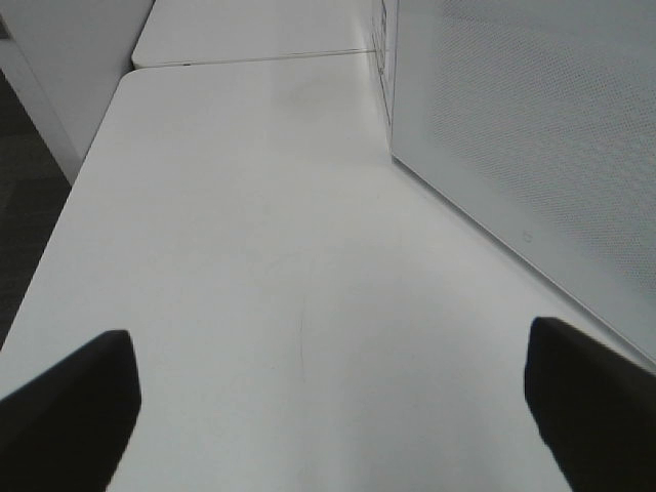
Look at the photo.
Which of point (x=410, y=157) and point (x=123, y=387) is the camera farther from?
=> point (x=410, y=157)
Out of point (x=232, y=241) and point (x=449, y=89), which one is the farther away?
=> point (x=232, y=241)
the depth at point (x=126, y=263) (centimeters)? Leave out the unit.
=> 46.9
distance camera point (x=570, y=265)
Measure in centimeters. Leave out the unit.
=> 38.8
